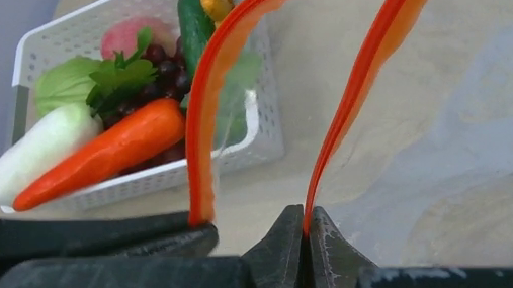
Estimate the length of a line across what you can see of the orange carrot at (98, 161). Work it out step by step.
True size ≈ 3.7 cm
Endpoints: (88, 143), (108, 179)
Size in pixels = sqrt((108 - 88)^2 + (179 - 143)^2) = 41 px
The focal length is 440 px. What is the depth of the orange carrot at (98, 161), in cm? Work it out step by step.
Depth = focal length * true size / size in pixels = 440 * 3.7 / 41 = 39.7 cm
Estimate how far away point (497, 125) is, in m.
0.351
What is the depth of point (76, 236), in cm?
13.1
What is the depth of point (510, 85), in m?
0.355
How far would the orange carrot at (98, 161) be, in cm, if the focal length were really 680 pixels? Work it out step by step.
Depth = focal length * true size / size in pixels = 680 * 3.7 / 41 = 61.4 cm
